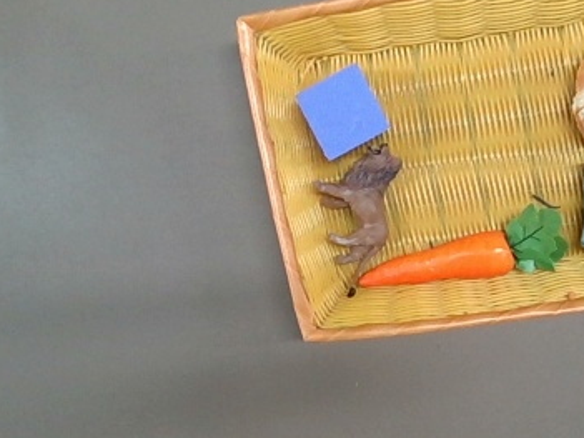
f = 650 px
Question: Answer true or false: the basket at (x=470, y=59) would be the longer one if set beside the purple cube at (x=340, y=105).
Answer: true

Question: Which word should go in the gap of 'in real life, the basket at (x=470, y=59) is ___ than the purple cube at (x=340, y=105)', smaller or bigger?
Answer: bigger

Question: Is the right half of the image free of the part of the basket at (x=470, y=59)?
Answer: no

